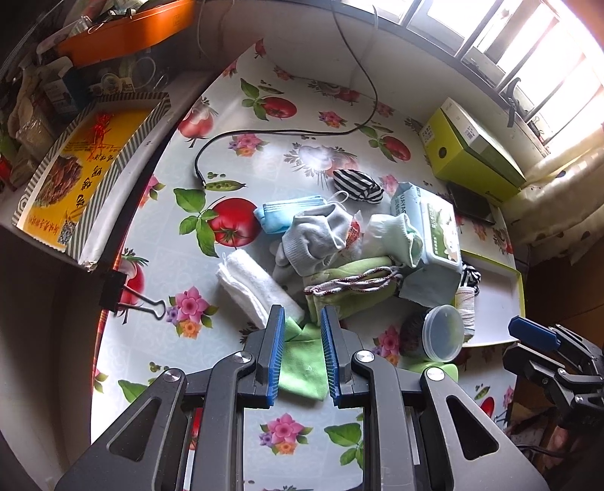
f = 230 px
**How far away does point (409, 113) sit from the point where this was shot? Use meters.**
roughly 0.455 m

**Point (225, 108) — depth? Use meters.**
roughly 0.321 m

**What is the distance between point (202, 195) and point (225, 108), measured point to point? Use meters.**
roughly 0.172 m

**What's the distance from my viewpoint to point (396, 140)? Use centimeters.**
roughly 42.0 cm

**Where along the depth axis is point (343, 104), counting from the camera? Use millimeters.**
roughly 424 mm

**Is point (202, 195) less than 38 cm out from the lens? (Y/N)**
Y

